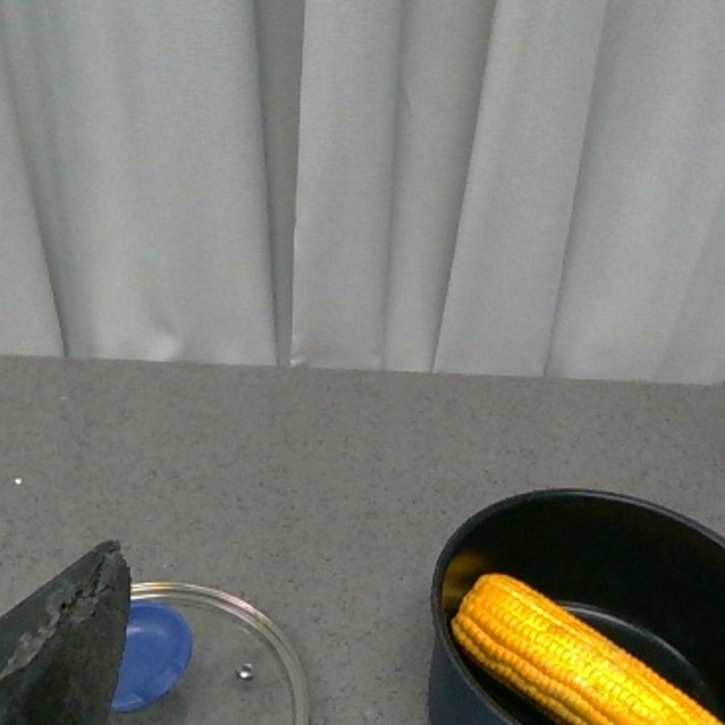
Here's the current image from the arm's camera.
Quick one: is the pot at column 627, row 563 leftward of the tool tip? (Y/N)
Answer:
N
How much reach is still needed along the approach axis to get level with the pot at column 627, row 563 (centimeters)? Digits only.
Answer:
26.4
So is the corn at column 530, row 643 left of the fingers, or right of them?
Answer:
right
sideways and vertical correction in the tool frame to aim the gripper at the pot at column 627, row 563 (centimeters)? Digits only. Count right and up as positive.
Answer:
13.0, -21.9
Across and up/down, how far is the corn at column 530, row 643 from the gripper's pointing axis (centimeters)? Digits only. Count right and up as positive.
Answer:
6.2, -20.7
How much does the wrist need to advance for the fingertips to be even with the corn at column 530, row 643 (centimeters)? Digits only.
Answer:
19.2
